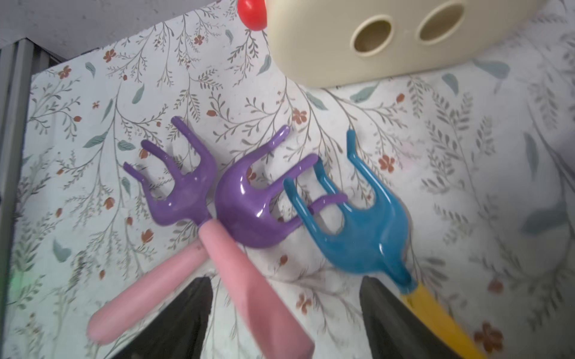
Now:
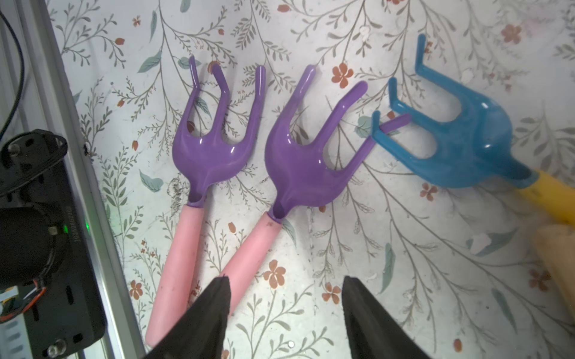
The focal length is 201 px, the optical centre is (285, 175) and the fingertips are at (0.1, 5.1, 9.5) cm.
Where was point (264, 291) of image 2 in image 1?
out of view
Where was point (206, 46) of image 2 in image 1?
[144, 134]
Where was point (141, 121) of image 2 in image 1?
[71, 191]
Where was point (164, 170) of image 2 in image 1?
[76, 241]
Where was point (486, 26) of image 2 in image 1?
[366, 153]
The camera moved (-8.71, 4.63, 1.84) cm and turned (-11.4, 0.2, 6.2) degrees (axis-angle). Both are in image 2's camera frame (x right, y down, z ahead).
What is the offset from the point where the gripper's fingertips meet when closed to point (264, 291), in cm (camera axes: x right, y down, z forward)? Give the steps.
In image 1: out of view, so can't triangulate
Estimated depth ≈ 16.5 cm
Right of the camera ≈ -1.7 cm
Down from the camera ≈ 8.9 cm
Offset = (right, down, depth) − fingertips = (-1.7, 8.9, 16.5) − (0.1, 5.1, 9.5) = (-1.8, 3.8, 7.0) cm
Between the fingers? no
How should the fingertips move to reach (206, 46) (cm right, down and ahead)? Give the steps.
In image 1: (144, 134)
Lens distortion: small
Corrected for the turn = (144, 134) rotated by (11.4, -0.2, -6.2) degrees = (129, 107)
Disparity in x = 129 − 206 = -77 px
Pixels from centre = 129 − 285 = -156 px
Depth = (focal length × move right − pixels from centre × move ahead) / disparity = (201 × (-8.71) − (-156) × 1.84) / (-77) = (-1750.71 − (-287.04)) / (-77) = -1463.67 / (-77) = 19.0 cm
Right of the camera ≈ -7.4 cm
Down from the camera ≈ -11.4 cm
Offset = (right, down, depth) − fingertips = (-7.4, -11.4, 19.0) − (0.1, 5.1, 9.5) = (-7.5, -16.5, 9.5) cm
Between the fingers? no
